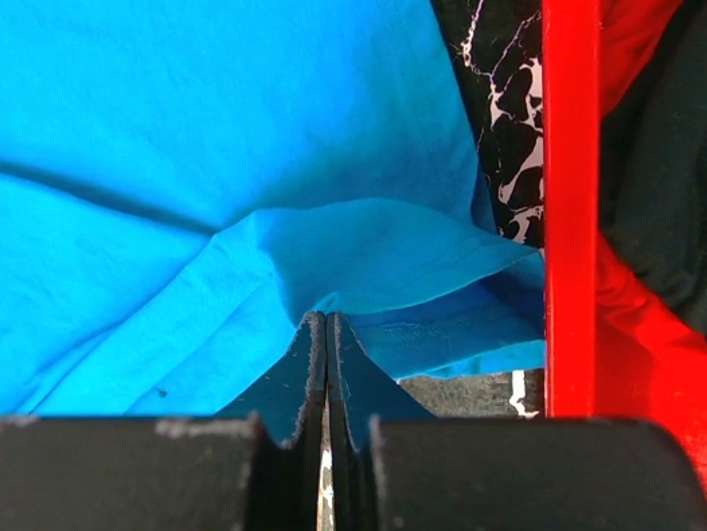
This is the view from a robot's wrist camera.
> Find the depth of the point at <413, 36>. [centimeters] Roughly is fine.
21
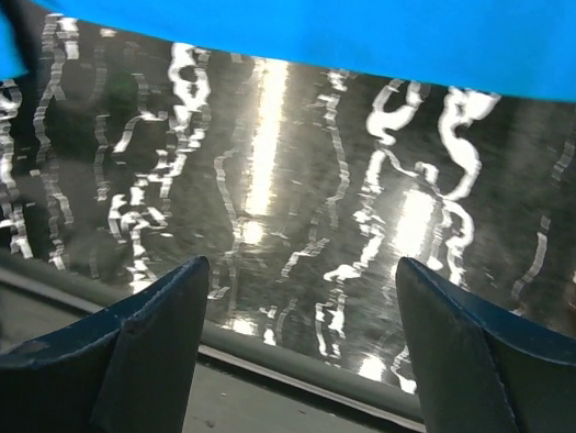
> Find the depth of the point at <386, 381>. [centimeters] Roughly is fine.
30
